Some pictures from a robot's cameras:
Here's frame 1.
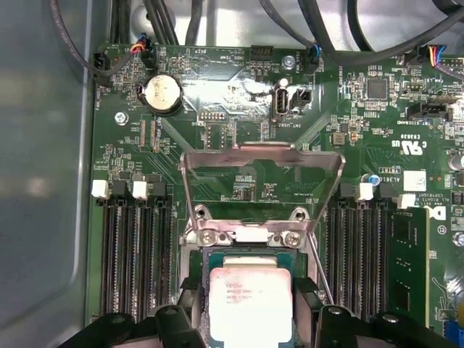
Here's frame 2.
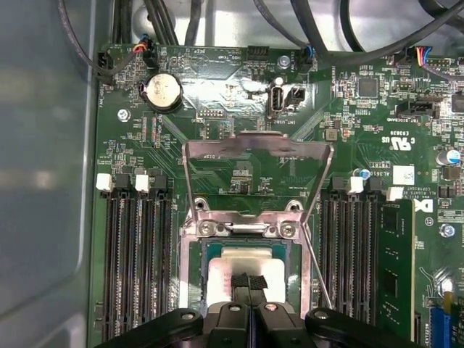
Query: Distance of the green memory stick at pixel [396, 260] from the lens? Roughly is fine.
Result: Approx. 150 mm.
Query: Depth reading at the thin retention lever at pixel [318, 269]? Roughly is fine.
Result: Approx. 169 mm.
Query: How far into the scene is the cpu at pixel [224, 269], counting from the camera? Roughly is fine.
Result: Approx. 161 mm.
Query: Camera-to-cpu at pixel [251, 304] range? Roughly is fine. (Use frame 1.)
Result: Approx. 143 mm.
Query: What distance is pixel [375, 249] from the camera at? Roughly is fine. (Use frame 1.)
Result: Approx. 159 mm.
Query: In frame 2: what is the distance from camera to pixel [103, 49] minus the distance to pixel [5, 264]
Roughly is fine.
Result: Approx. 64 mm.
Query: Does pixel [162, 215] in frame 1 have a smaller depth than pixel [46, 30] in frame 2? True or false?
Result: False.
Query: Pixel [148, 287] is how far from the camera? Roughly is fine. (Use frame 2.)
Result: Approx. 167 mm.
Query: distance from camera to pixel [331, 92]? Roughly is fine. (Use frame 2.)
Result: Approx. 175 mm.
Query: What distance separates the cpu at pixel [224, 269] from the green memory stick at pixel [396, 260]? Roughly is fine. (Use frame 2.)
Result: Approx. 92 mm.
